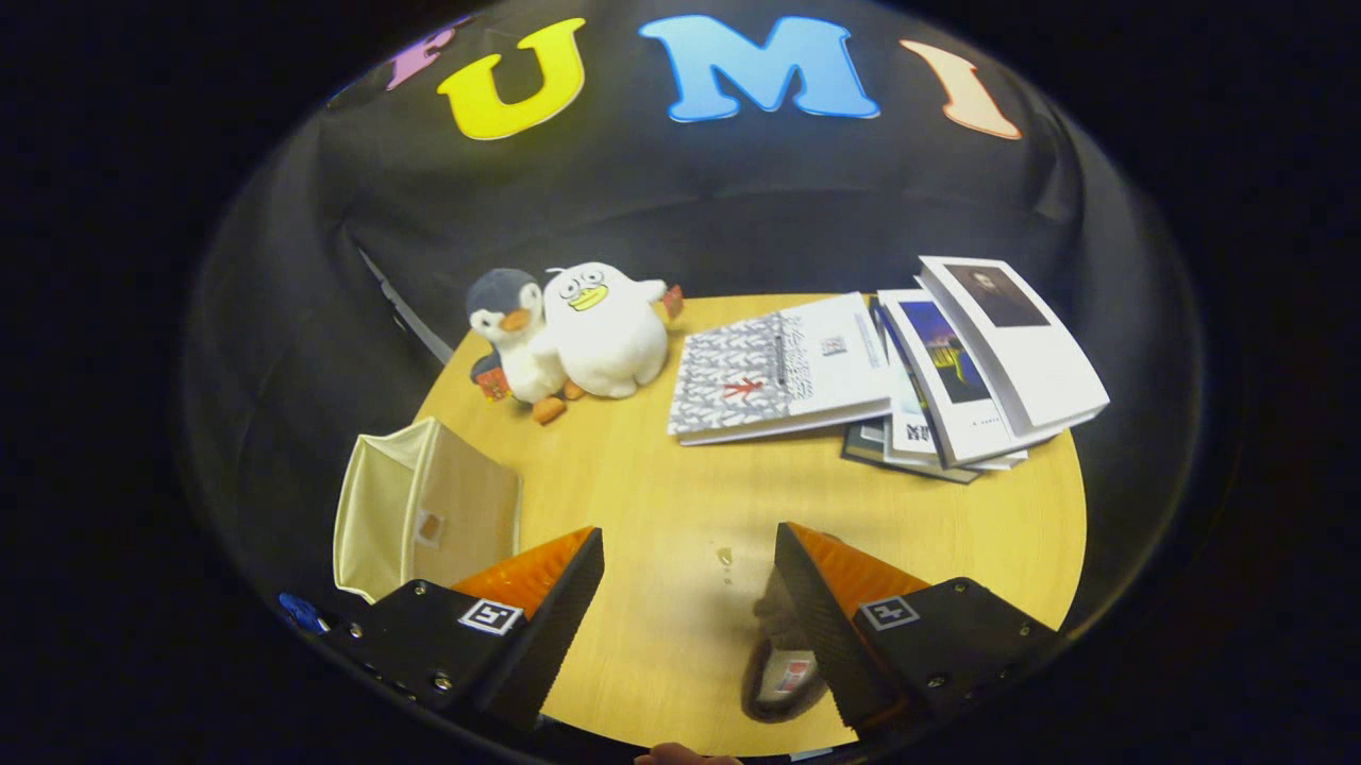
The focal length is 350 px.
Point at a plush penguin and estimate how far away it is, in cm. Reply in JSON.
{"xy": [607, 330], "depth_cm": 40.9}
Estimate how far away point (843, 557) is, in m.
0.108
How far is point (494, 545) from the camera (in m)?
0.335
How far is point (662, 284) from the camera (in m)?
0.463
